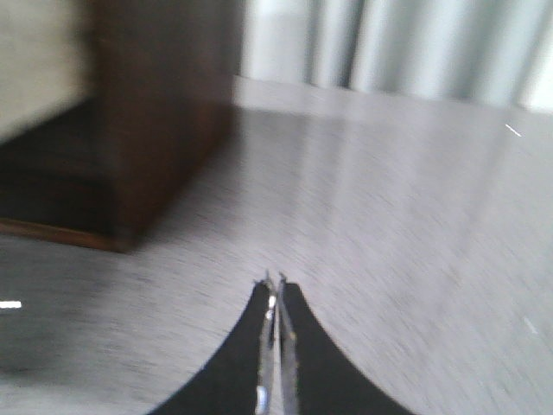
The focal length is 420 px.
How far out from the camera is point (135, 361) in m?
0.215

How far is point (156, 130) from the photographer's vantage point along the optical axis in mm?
294

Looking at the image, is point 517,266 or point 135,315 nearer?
point 135,315

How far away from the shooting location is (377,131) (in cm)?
52.3

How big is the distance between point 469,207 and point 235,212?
207 millimetres

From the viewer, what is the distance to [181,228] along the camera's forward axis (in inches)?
12.41

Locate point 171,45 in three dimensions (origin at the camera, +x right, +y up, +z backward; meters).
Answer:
(-0.068, 0.102, -0.287)

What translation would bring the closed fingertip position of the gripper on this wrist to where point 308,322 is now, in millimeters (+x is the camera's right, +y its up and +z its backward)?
(4, 6, 27)

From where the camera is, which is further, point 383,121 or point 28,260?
point 383,121

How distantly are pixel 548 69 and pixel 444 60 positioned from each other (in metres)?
0.149

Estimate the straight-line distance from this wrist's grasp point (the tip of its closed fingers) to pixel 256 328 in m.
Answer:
0.030

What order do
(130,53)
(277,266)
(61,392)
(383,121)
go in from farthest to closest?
(383,121) → (277,266) → (130,53) → (61,392)

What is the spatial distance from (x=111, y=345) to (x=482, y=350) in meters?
0.201

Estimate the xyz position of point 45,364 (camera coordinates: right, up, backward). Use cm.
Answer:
(-11.2, -8.2, -21.1)

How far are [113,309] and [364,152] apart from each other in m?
0.312

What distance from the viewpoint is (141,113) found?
0.878 ft

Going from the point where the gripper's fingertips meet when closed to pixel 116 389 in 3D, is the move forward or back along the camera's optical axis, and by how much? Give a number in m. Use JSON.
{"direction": "forward", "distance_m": 0.085}

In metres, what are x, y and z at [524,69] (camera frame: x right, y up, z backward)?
(0.372, 0.190, -0.637)

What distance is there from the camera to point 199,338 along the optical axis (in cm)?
22.9

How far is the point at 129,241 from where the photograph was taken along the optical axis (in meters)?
0.294

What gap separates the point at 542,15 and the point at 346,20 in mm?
270

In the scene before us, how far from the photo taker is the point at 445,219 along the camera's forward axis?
357mm

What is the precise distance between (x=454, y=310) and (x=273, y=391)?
0.211 meters

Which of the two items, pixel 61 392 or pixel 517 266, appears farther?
pixel 517 266

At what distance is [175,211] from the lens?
0.333m

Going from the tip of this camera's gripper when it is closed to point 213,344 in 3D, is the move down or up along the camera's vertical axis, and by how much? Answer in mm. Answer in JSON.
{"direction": "down", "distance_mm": 46}

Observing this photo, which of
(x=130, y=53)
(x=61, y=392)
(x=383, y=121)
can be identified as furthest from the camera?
(x=383, y=121)
